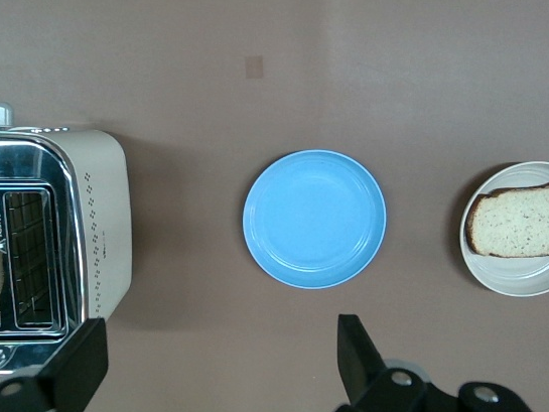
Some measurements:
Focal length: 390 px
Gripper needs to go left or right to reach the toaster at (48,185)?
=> Left
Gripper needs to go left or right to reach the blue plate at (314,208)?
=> Right
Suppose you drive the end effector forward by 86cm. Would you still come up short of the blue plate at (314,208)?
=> No
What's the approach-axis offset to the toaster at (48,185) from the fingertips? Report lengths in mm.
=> Approximately 205mm
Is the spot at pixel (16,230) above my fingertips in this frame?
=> Yes
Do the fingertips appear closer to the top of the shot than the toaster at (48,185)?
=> No
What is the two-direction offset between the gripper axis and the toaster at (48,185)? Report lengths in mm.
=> Left: 180mm; up: 37mm
